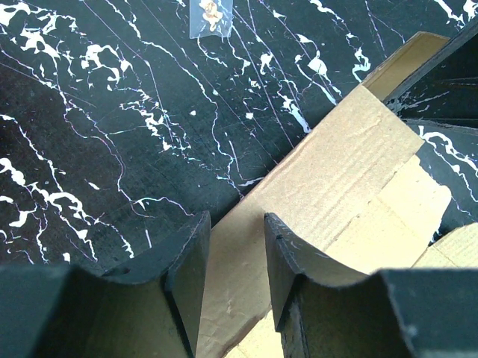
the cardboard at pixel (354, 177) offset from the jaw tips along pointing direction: 2 cm
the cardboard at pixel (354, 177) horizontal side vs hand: Right
